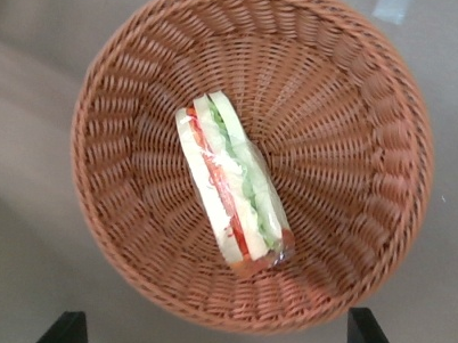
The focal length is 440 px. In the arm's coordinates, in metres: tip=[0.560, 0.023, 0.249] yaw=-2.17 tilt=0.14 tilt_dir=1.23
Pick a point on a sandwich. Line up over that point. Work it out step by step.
Sandwich: pixel (234, 188)
Going straight down, the gripper lands at: (257, 182)
Error right in the picture ~ -0.017 m
Error up in the picture ~ -0.004 m
Picture right, in the arm's axes = (cos(yaw), sin(yaw)) = (cos(-2.17), sin(-2.17)) = (-0.564, -0.826)
Picture up, in the arm's axes = (-sin(yaw), cos(yaw)) = (0.826, -0.564)
Move = error right * picture right + error up * picture up = -0.017 * (-0.564, -0.826) + (-0.004) * (0.826, -0.564) = (0.006, 0.016) m
New position = tip + move = (0.560, 0.023) + (0.006, 0.016) = (0.566, 0.039) m
Distance to move = sqrt(0.006**2 + 0.016**2) = 0.017 m
Lined up to begin with (within 0.02 m)? 0.017 < 0.02, so yes
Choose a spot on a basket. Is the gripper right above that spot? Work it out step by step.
Basket: pixel (365, 140)
Going straight down, the gripper lands at: (257, 182)
Error right in the picture ~ 0.085 m
Error up in the picture ~ 0.017 m
Picture right, in the arm's axes = (cos(yaw), sin(yaw)) = (cos(-2.17), sin(-2.17)) = (-0.564, -0.826)
Picture up, in the arm's axes = (-sin(yaw), cos(yaw)) = (0.826, -0.564)
Move = error right * picture right + error up * picture up = 0.085 * (-0.564, -0.826) + 0.017 * (0.826, -0.564) = (-0.034, -0.080) m
New position = tip + move = (0.560, 0.023) + (-0.034, -0.080) = (0.526, -0.057) m
Distance to move = sqrt((-0.034)**2 + (-0.080)**2) = 0.087 m
Lined up (within 0.02 m)? 0.087 >= 0.02, so no
